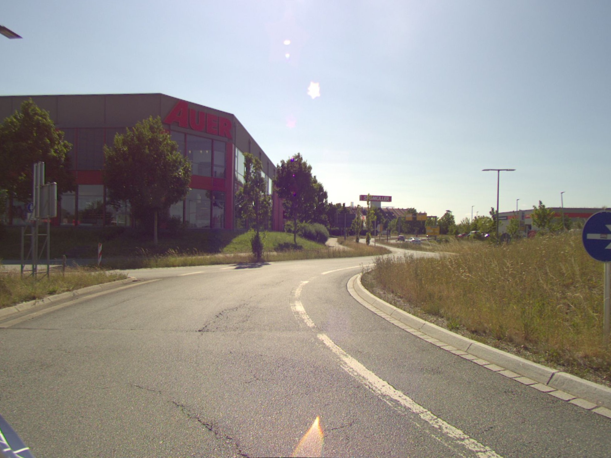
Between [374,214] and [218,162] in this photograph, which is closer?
[218,162]

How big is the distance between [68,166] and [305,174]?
59.6 ft

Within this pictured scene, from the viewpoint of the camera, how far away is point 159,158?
23737 mm

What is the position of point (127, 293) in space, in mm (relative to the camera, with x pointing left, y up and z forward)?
(4599, -1618, 9662)

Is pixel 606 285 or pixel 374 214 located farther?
pixel 374 214

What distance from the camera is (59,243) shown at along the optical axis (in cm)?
2506

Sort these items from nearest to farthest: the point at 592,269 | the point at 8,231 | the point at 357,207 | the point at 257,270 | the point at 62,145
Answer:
the point at 592,269
the point at 257,270
the point at 62,145
the point at 8,231
the point at 357,207

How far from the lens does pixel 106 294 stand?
9330 mm

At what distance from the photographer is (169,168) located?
23.2 metres

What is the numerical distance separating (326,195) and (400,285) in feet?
153

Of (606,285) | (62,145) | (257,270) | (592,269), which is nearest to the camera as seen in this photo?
(606,285)

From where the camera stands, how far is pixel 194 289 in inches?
403

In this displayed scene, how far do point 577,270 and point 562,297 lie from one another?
1301mm

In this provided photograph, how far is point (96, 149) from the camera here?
1201 inches

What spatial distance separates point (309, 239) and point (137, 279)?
33.0 m

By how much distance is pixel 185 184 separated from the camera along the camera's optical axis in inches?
952

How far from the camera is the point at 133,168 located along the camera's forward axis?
22209mm

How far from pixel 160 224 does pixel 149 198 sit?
543cm

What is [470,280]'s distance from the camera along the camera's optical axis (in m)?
9.36

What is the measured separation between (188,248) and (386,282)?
18.8 metres

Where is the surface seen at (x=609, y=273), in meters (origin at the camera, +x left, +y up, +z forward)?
(-5.50, -0.79, 7.10)

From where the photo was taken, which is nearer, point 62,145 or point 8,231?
point 62,145

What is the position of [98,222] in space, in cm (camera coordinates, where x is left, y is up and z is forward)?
(1841, 59, 3316)
